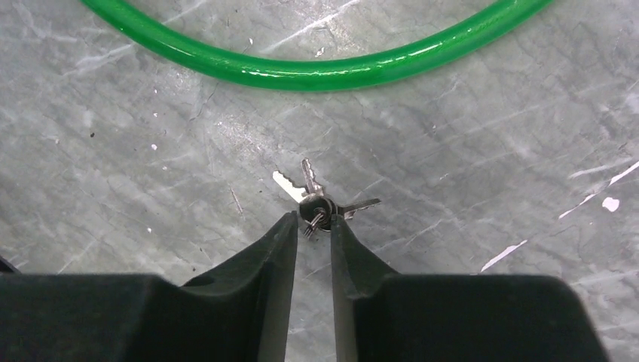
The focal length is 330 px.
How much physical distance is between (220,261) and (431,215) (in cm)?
10.8

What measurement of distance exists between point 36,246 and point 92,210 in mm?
45

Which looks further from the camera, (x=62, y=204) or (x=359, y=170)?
(x=62, y=204)

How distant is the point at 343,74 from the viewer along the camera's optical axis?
12.9 cm

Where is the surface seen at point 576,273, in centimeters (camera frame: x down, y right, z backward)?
(4.4, 11.8, -15.2)

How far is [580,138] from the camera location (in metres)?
0.136

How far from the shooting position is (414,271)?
0.160 metres

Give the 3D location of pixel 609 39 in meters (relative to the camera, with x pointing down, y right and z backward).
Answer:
(-0.054, 0.110, -0.125)

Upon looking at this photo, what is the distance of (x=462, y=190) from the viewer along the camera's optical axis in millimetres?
147

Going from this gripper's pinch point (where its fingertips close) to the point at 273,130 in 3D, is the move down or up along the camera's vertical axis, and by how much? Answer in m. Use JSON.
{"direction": "up", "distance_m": 0.041}

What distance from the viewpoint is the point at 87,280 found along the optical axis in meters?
0.033

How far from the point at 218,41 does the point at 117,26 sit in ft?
0.135

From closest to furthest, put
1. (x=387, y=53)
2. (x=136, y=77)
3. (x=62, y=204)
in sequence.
(x=387, y=53)
(x=136, y=77)
(x=62, y=204)

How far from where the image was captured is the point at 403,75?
129 mm

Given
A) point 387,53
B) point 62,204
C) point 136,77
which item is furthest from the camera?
point 62,204

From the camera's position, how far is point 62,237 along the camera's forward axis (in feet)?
0.574

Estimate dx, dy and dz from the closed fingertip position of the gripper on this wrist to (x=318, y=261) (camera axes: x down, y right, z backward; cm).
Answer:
(2.2, 0.2, -1.4)

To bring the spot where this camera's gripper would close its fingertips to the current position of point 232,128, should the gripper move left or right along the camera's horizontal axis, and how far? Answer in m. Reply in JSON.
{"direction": "left", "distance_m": 0.037}

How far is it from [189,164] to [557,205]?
0.559 feet

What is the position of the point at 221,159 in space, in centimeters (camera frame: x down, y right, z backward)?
(-0.9, -4.9, -15.4)

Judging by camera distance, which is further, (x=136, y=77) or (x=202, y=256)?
(x=202, y=256)

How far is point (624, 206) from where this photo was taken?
142mm

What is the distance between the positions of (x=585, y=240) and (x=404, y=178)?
0.288 ft

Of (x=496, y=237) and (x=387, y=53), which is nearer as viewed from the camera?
(x=387, y=53)

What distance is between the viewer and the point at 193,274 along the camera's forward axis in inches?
6.81

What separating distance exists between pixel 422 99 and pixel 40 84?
0.579 feet

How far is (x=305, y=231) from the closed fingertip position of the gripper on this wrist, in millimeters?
12
